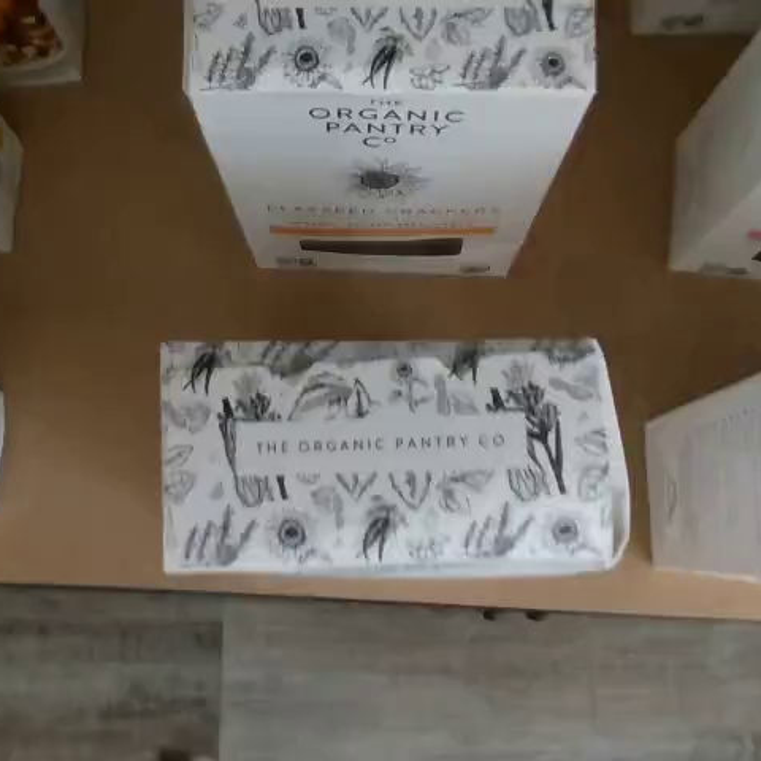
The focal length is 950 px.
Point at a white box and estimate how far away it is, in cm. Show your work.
Position in the image: (389, 138)
Edge pixels: (206, 137), (571, 138)
Size in pixels = √((571 - 206)² + (138 - 137)²) = 365 px
Physical size ≈ 11.8 cm
Depth = focal length · physical size / size in pixels = 950 · 11.8 / 365 = 30.7 cm
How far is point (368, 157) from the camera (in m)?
0.33
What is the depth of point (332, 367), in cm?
25.9
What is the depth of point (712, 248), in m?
0.41
